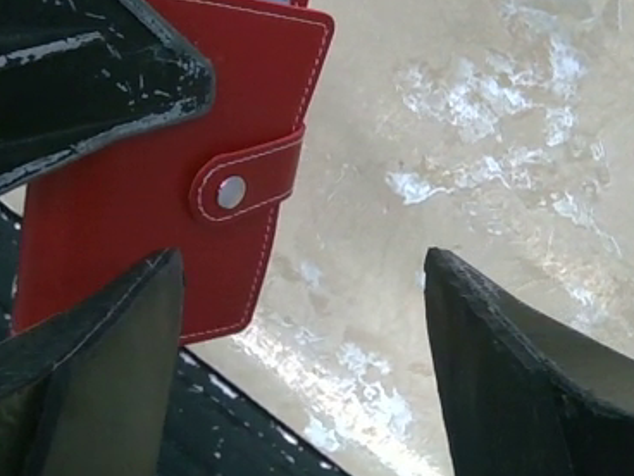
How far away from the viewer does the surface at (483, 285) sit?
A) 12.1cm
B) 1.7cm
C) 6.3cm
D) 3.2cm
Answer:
A
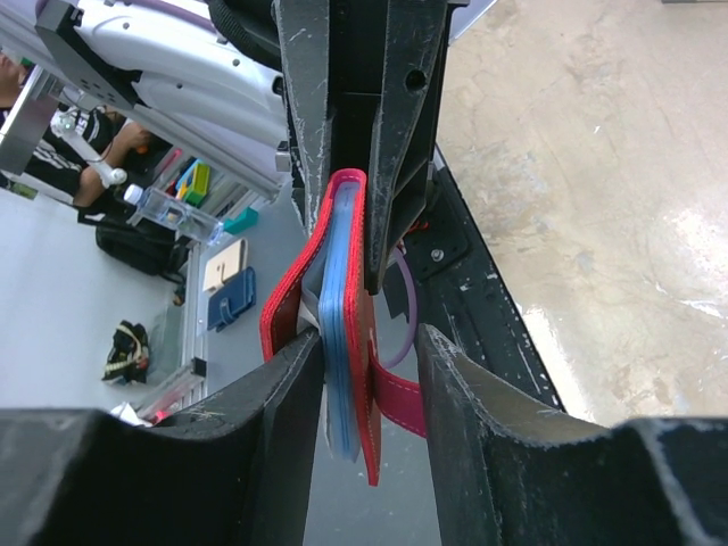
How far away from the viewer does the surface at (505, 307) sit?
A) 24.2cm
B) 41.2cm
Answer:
B
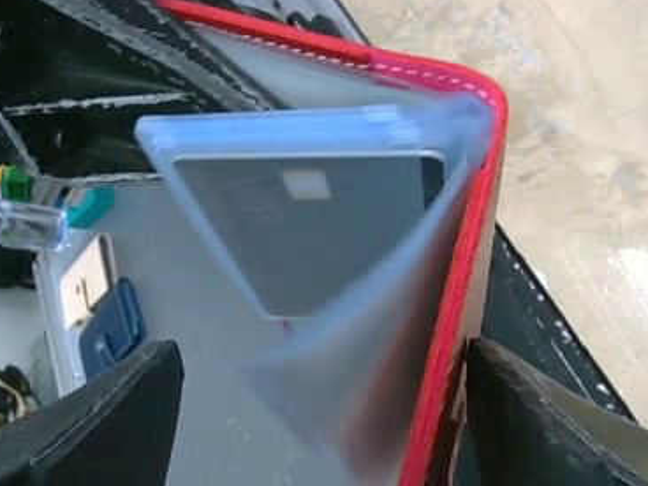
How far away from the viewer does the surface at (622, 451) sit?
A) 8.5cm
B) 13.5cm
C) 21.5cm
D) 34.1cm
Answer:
A
